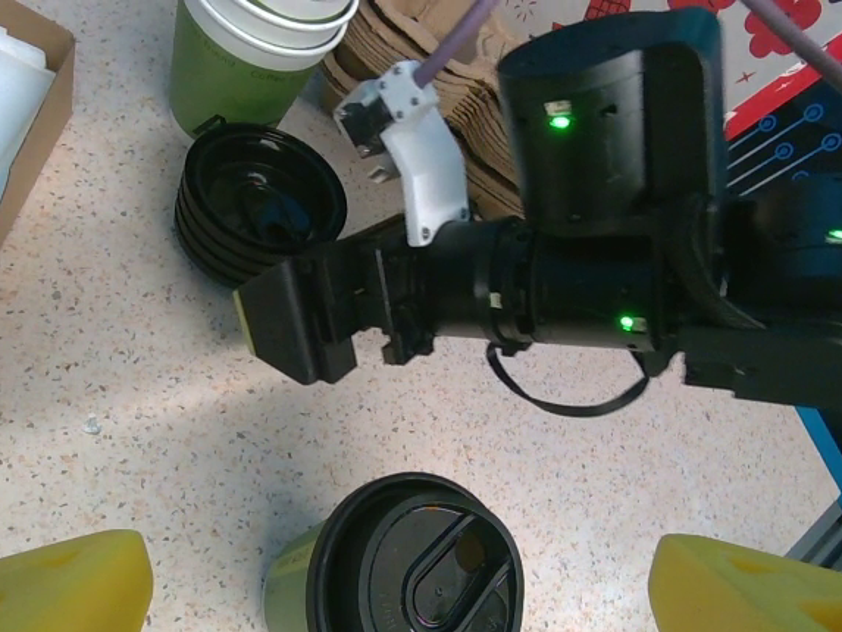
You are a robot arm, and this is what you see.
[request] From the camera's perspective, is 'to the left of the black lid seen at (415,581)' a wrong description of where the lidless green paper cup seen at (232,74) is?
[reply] No.
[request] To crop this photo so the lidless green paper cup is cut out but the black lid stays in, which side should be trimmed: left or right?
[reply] Left.
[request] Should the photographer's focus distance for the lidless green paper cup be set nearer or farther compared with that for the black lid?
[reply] Farther.
